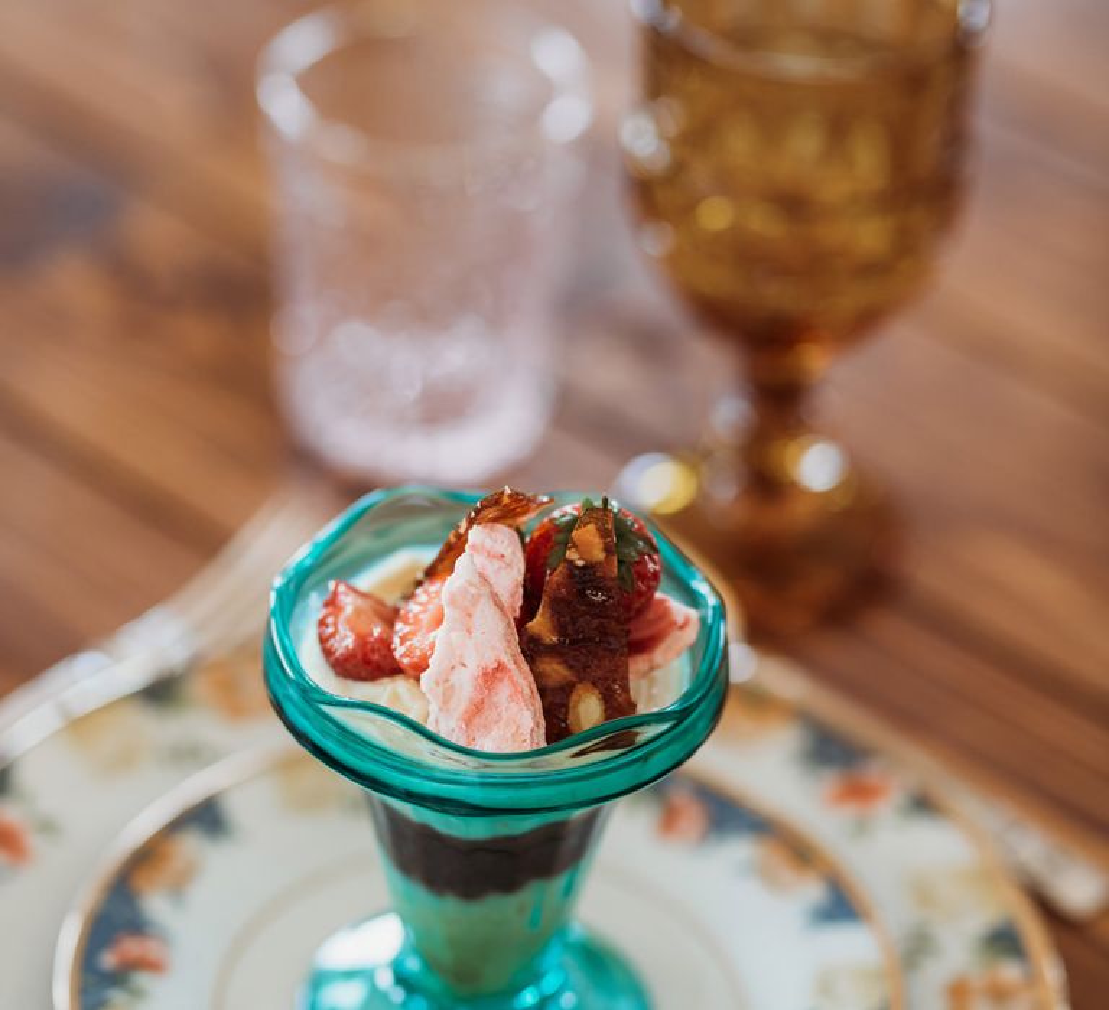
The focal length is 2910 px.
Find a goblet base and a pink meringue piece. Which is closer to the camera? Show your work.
Goblet base: pixel (777, 538), depth ≈ 88.3 cm
Pink meringue piece: pixel (481, 662), depth ≈ 58.2 cm
Compare the depths: 58.2 < 88.3
Answer: pink meringue piece
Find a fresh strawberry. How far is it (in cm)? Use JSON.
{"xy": [627, 557], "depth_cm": 59.8}
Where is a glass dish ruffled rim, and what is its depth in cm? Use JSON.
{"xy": [485, 766], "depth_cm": 58.1}
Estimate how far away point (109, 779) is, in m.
0.72
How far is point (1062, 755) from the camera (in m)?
0.79
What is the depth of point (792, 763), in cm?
74.5
